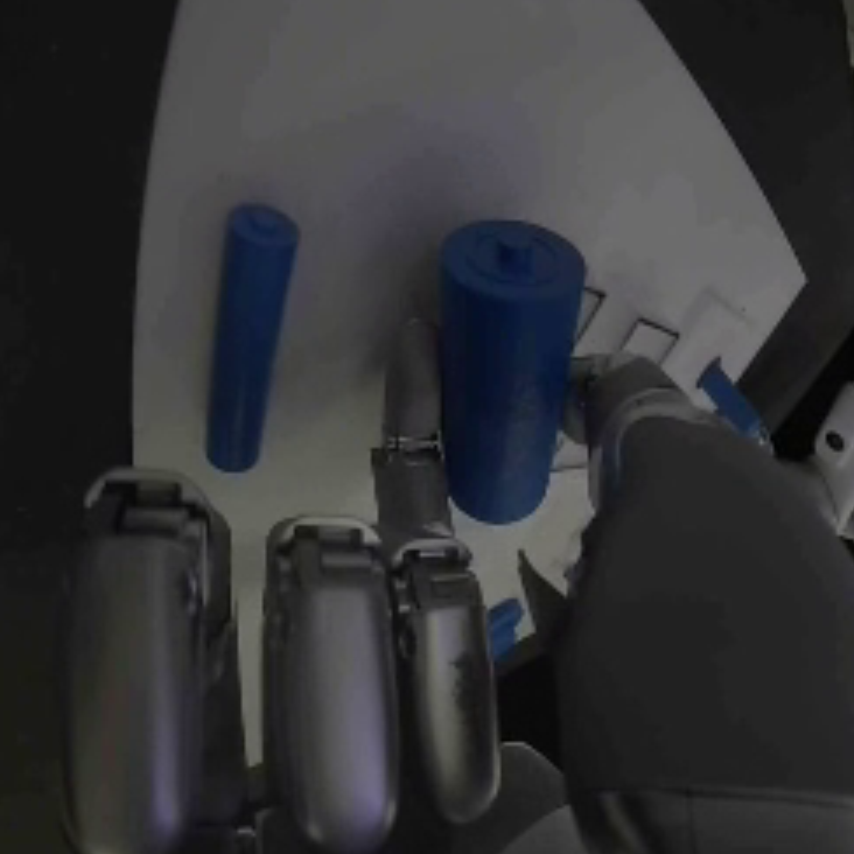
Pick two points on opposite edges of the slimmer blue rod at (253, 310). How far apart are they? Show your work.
Actual size ≈ 4.9 cm
Edges: (237, 469), (264, 204)
Apparent size = √((264 - 237)² + (469 - 204)²) = 266 px
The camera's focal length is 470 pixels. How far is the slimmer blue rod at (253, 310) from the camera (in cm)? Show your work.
Depth = focal length × actual size / apparent size = 470 × 4.9 / 266 = 8.7 cm
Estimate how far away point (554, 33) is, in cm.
9.3
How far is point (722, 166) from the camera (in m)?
0.163
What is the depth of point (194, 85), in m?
0.061
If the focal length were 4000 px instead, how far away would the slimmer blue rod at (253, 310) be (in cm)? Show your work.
Depth = focal length × actual size / apparent size = 4000 × 4.9 / 266 = 73.7 cm
